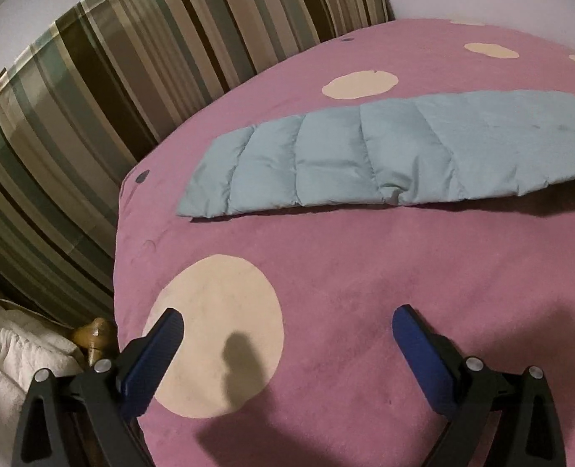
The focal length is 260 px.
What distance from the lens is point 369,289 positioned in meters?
0.119

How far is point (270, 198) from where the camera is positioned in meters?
0.174

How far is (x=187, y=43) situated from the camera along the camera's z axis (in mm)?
427

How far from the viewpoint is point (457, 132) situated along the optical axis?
5.42 inches

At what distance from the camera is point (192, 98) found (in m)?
0.513

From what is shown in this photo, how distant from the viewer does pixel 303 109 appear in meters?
0.289

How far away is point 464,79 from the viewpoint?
0.216 m

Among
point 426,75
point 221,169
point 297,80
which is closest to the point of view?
point 221,169

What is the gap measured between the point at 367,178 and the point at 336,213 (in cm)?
3.0

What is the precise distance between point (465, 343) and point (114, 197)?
2.227 ft

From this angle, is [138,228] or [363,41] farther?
[363,41]

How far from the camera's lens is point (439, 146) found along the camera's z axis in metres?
0.131

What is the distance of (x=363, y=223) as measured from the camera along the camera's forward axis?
14.6 cm

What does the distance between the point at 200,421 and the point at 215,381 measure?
0.025 meters

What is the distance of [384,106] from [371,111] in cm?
1.7

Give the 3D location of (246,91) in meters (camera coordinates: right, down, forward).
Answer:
(-0.082, -0.286, 0.457)

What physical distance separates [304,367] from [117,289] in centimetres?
19.6

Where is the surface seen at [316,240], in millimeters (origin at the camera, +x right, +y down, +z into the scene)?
(17, 4, 152)

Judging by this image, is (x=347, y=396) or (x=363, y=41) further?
(x=363, y=41)

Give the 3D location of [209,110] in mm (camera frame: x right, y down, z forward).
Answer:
(-163, -259, 479)

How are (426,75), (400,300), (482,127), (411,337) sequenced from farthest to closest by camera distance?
(426,75) → (482,127) → (400,300) → (411,337)

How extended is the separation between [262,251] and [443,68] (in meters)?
0.346

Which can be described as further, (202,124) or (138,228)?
(202,124)
